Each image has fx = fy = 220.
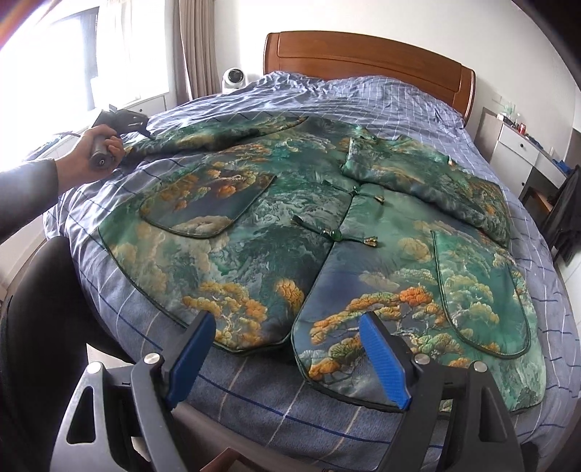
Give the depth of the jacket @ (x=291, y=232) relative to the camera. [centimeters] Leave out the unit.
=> 19.8
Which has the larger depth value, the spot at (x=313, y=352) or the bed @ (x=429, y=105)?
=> bed @ (x=429, y=105)
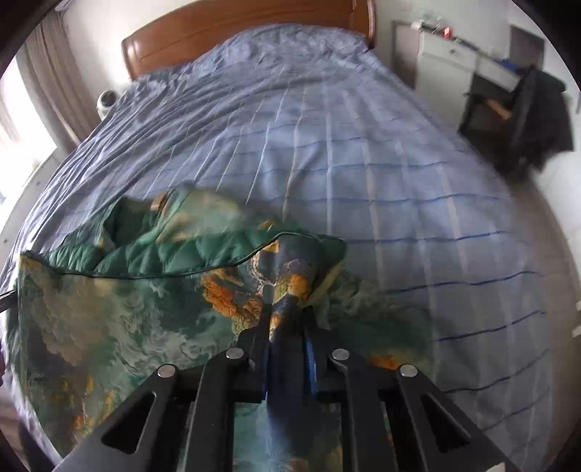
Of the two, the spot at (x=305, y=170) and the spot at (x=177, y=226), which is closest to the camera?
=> spot at (x=177, y=226)
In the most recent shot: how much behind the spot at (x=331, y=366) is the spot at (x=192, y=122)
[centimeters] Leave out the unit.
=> 34.7
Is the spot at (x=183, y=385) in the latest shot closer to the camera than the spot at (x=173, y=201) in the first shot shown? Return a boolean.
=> True
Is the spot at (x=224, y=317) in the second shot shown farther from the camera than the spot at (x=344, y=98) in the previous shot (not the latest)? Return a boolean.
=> False
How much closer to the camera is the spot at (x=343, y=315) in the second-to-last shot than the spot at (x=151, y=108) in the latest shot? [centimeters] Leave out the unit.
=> 51.4
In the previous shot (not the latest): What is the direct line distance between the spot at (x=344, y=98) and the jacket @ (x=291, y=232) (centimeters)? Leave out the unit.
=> 130.7
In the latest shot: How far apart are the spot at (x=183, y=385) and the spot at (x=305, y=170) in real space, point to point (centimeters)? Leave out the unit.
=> 24.4
